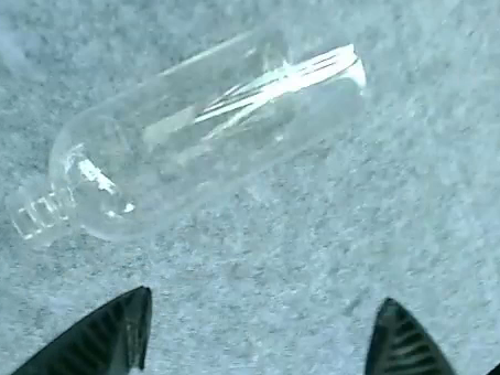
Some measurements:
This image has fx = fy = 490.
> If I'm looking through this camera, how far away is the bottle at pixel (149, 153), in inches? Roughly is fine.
Approximately 7 inches.
